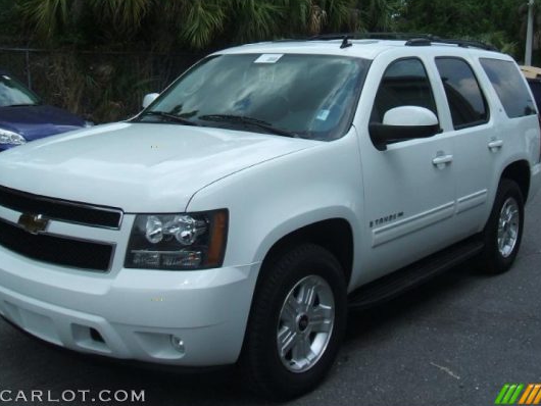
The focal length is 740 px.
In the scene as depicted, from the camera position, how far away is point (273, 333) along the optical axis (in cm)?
360

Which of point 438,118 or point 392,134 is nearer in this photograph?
point 392,134

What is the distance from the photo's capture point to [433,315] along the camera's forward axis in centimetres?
519

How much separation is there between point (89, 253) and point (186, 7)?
9.59m

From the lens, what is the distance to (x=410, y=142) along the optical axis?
467 cm

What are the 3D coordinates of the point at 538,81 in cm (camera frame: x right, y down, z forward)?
(723, -329, 1984)

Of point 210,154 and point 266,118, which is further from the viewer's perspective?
point 266,118

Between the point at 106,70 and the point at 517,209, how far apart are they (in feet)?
29.0

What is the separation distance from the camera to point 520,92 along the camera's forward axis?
6.44m

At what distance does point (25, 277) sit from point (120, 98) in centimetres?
1030

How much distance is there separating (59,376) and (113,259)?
3.66 feet

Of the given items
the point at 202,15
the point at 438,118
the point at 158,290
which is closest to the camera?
the point at 158,290

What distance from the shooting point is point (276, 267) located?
11.9 feet

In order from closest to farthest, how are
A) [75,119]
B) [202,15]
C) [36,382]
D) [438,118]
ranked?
[36,382]
[438,118]
[75,119]
[202,15]

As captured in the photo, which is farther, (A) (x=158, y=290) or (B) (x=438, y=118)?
(B) (x=438, y=118)

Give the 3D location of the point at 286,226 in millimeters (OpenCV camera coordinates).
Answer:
(77, 117, 3603)

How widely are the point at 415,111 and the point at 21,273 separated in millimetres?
2314

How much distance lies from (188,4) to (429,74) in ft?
26.1

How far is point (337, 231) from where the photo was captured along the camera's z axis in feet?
13.6

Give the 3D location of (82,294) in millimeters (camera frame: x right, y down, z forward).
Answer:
(-844, 409, 3326)

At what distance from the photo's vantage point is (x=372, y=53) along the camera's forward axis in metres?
4.67

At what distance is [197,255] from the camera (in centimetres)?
332

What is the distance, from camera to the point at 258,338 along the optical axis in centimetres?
353
